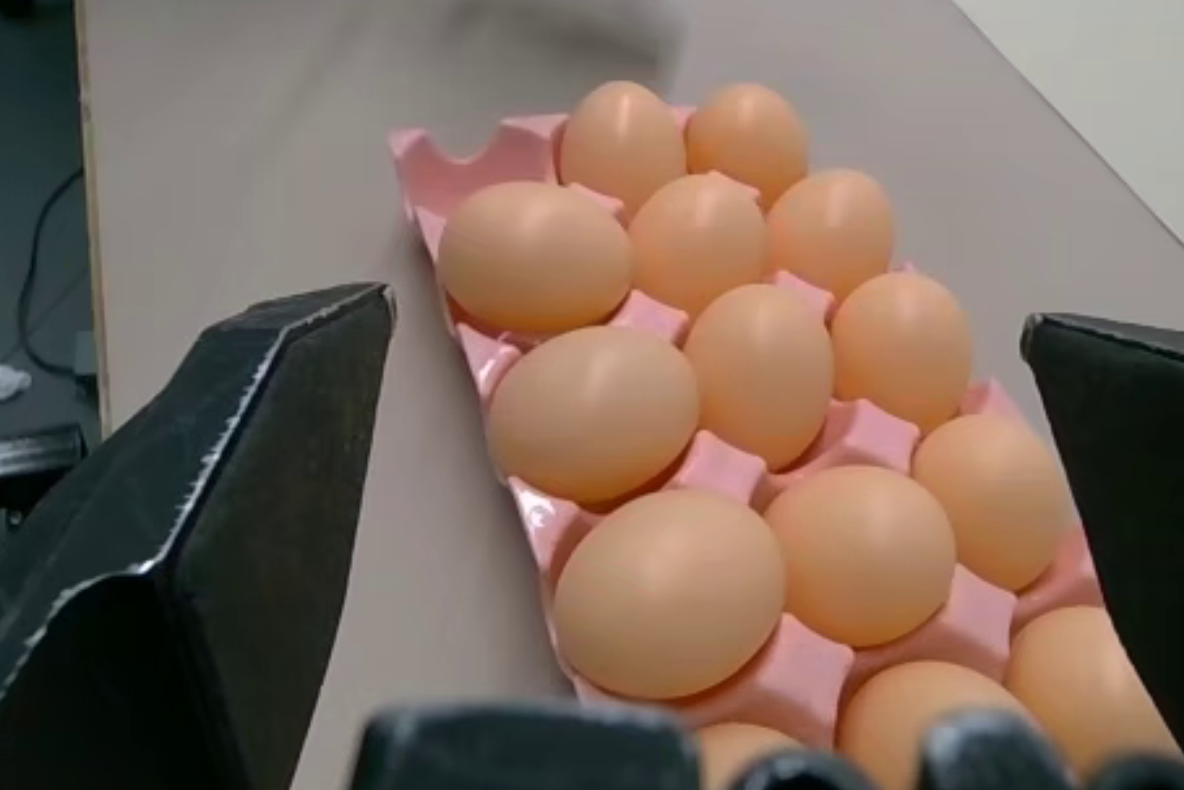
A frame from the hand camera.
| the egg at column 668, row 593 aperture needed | 4.5 centimeters |
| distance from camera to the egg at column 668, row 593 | 19.5 centimeters |
